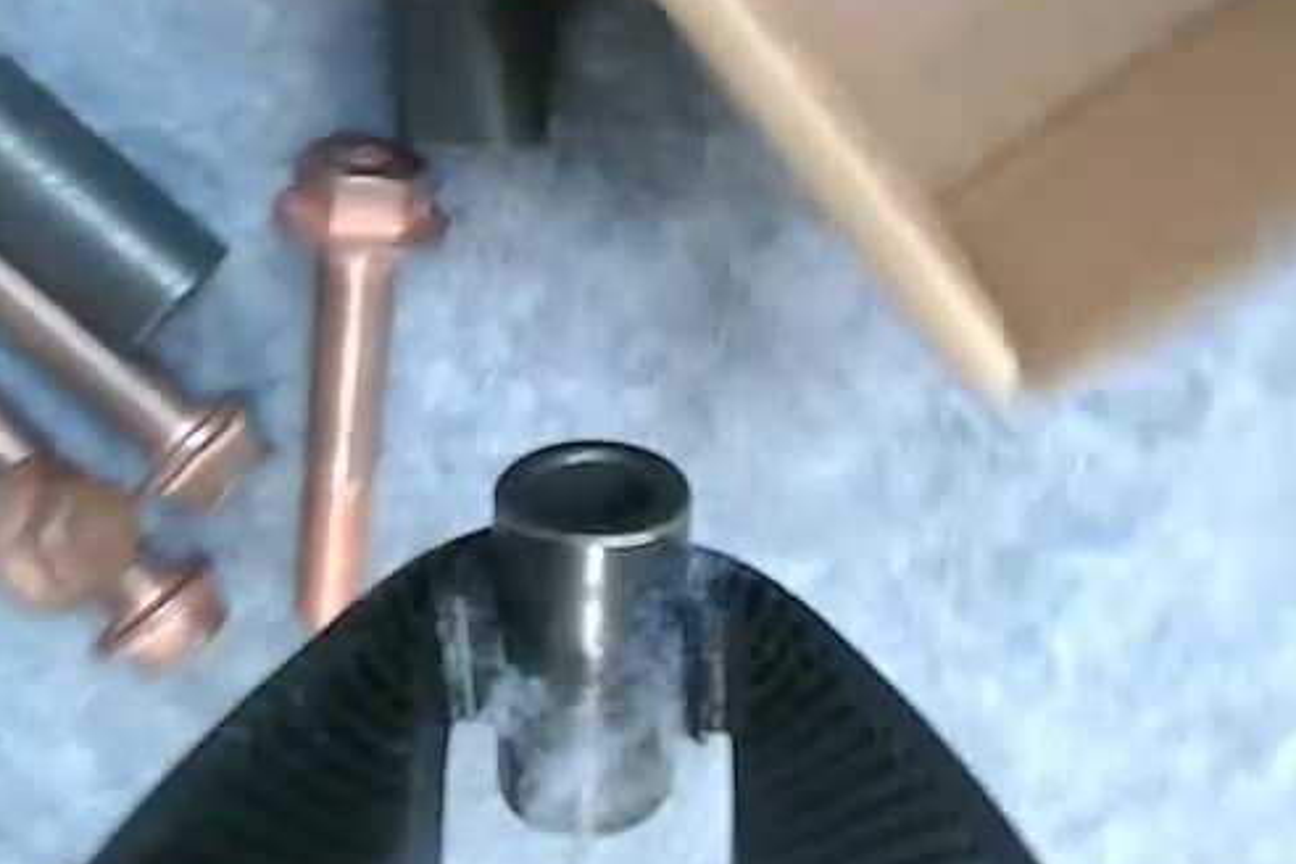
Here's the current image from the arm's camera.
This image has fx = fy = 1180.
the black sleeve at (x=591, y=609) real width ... 27 mm
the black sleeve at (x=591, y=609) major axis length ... 38 mm
